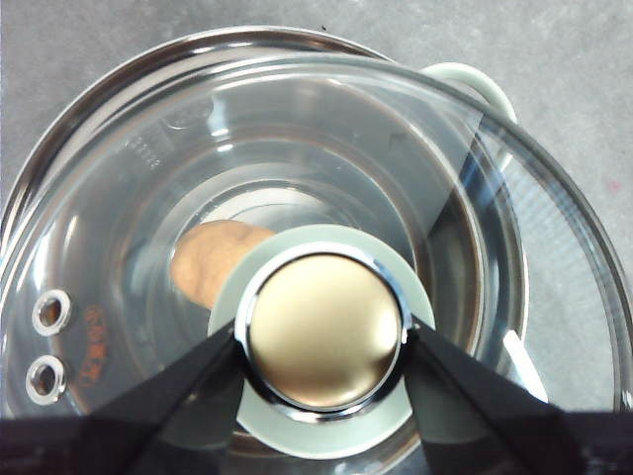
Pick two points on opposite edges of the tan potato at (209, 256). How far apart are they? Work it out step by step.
True size ~ 4.7 cm
Opposite edges: (181, 290), (239, 221)
Apparent size = sqrt((239 - 181)**2 + (290 - 221)**2) = 90 px
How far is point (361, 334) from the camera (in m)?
0.11
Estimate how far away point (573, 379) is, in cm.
35.8
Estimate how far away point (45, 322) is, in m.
0.19
